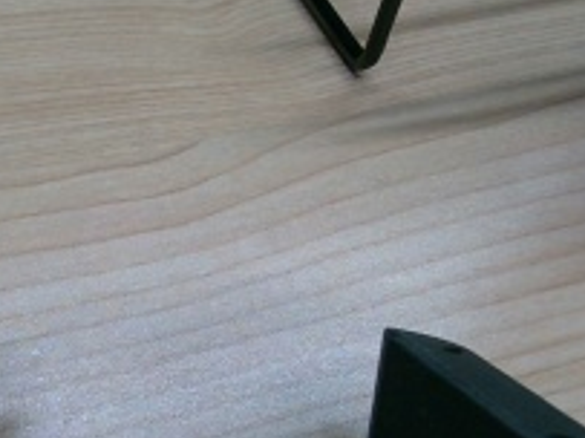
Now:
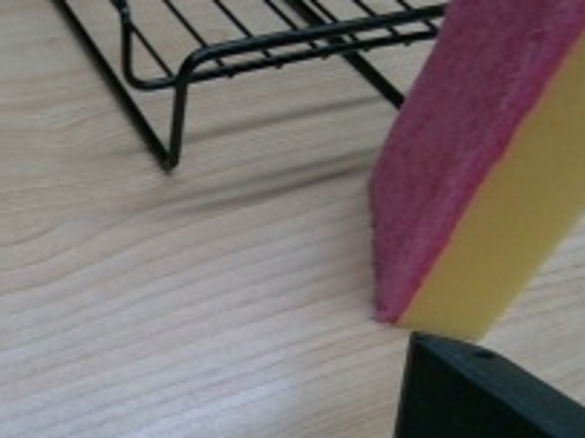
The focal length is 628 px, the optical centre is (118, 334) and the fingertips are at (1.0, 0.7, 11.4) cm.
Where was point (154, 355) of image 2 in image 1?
[347, 344]
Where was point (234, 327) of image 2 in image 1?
[469, 309]
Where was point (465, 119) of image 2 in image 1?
out of view
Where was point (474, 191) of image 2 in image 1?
out of view
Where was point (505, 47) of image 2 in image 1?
out of view
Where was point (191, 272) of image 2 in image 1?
[398, 221]
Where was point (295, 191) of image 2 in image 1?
[547, 110]
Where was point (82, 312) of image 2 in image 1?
[237, 271]
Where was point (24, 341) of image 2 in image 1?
[153, 308]
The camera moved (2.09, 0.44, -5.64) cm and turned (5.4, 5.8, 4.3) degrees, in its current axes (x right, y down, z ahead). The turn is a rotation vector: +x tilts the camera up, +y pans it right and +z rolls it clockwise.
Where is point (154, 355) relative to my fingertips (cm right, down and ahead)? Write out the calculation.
Match in image 1: (347, 344)
Lens distortion: small
Corrected for the turn = (347, 344) rotated by (-5.4, -5.8, -4.3) degrees = (280, 388)
Parallax in x = 280 - 154 = 126 px
Pixels from centre = 280 - 118 = 162 px
Depth = (focal length · move right - pixels from centre · move ahead) / parallax = (628 · 2.09 - 162 · (-5.64)) / 126 = (1312.52 - (-913.68)) / 126 = 2226.2 / 126 = 17.7 cm
Right of the camera = (x - centre x) · depth / focal length = (154 - 118) · 17.7 / 628 = 1.0 cm
Down from the camera = (y - centre y) · depth / focal length = (355 - 334) · 17.7 / 628 = 0.6 cm
Offset = (right, down, depth) - fingertips = (1.0, 0.6, 17.7) - (1.0, 0.7, 11.4) = (0.0, -0.1, 6.3) cm
Between the fingers? no
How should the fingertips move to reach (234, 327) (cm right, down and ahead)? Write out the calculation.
Match in image 1: (469, 309)
Lens distortion: small
Corrected for the turn = (469, 309) rotated by (-5.4, -5.8, -4.3) degrees = (389, 345)
Parallax in x = 389 - 234 = 155 px
Pixels from centre = 389 - 118 = 271 px
Depth = (focal length · move right - pixels from centre · move ahead) / parallax = (628 · 2.09 - 271 · (-5.64)) / 155 = (1312.52 - (-1528.44)) / 155 = 2840.96 / 155 = 18.3 cm
Right of the camera = (x - centre x) · depth / focal length = (234 - 118) · 18.3 / 628 = 3.4 cm
Down from the camera = (y - centre y) · depth / focal length = (327 - 334) · 18.3 / 628 = -0.2 cm
Offset = (right, down, depth) - fingertips = (3.4, -0.2, 18.3) - (1.0, 0.7, 11.4) = (2.4, -0.9, 6.9) cm
Between the fingers? no
